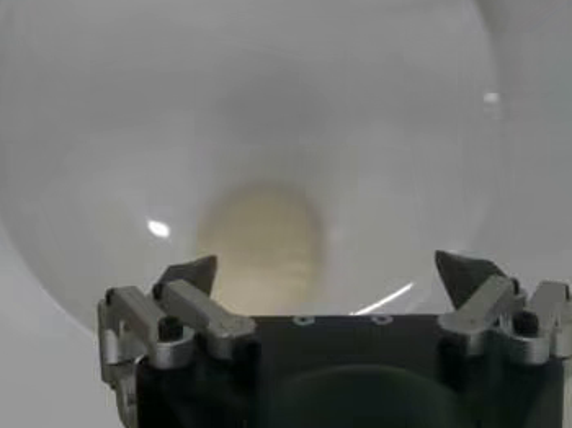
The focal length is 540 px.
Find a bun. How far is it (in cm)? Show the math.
Location: (260, 242)
Edge pixels: (198, 250), (321, 250)
Apparent span = 321 − 198 = 123 px
True span ≈ 8.0 cm
Distance from the camera = focal length × true span / apparent span = 540 × 8.0 / 123 = 35.1 cm
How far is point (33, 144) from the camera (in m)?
0.32
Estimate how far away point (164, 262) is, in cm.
34.4
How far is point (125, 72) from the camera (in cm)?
32.8
